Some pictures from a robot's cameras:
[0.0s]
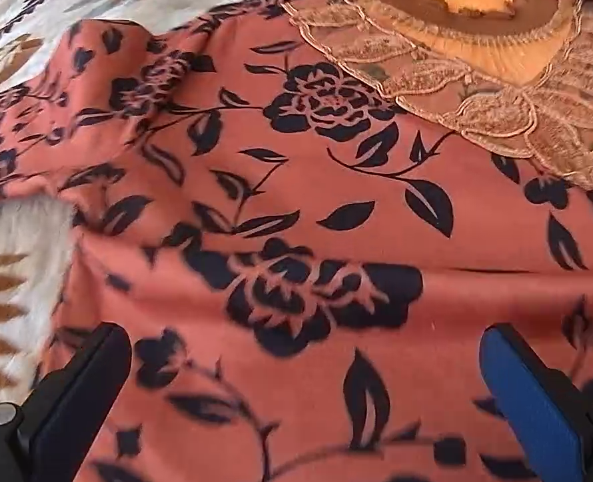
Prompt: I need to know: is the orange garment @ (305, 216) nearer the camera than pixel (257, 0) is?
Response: yes

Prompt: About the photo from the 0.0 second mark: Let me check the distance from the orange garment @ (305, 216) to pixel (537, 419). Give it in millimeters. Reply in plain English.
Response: 125 millimeters

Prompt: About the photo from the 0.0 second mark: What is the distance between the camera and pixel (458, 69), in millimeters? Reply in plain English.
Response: Depth: 218 millimeters.

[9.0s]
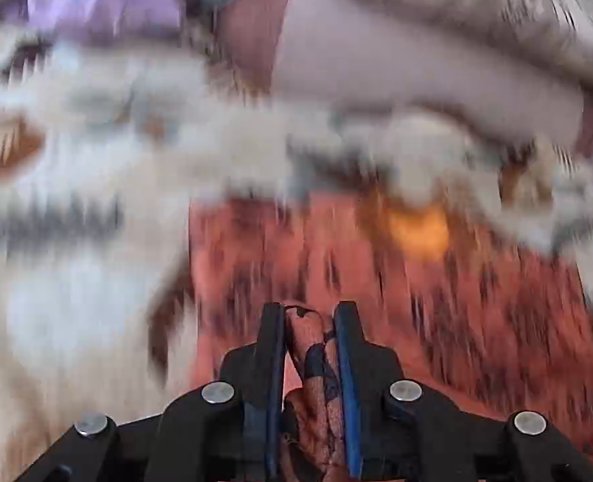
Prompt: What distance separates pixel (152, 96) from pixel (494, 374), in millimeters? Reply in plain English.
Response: They're about 476 millimeters apart.

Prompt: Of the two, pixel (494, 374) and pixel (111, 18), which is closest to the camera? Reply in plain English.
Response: Pixel (494, 374) is closest.

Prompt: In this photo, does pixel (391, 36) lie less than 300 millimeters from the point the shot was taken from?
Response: no

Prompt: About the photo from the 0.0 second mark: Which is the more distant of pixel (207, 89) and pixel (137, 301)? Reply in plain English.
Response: Pixel (207, 89) sits farther back.

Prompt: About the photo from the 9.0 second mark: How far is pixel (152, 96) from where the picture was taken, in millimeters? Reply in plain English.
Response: About 454 millimeters.

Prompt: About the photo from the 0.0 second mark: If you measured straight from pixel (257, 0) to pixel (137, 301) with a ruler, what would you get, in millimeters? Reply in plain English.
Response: Estimated: 282 millimeters.

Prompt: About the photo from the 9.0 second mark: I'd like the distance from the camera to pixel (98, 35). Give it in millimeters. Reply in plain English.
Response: Roughly 447 millimeters from the viewpoint.

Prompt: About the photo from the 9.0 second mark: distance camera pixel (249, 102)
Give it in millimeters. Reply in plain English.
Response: 509 millimeters or so.

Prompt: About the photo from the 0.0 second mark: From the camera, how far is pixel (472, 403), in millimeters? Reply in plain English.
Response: 122 millimeters.

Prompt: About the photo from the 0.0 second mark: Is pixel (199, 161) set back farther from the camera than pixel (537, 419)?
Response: yes

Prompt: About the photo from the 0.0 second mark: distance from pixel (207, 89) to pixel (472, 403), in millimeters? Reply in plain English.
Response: Straight line: 220 millimeters.

